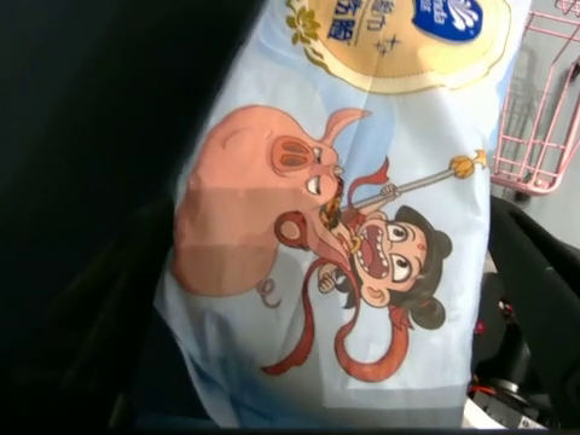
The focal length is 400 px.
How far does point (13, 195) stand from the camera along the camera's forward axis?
0.732ft

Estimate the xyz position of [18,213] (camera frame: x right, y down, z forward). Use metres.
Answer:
(-0.147, -0.002, 0.220)

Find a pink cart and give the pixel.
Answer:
[566,97]

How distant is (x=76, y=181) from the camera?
226 mm

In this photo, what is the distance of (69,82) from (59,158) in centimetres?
5.3

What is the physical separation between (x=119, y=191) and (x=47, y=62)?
104mm

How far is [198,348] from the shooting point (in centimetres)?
9.0

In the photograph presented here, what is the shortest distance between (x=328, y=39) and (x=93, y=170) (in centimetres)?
17.1

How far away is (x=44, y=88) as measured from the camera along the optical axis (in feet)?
0.810

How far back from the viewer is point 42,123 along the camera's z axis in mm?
239

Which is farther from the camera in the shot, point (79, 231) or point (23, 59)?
point (23, 59)

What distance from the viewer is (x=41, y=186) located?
0.225 meters

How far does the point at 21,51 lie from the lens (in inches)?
10.02

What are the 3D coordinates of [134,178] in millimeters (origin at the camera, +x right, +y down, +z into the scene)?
(-87, -22, 227)

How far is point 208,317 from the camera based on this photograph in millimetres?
90

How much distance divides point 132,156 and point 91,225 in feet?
0.147
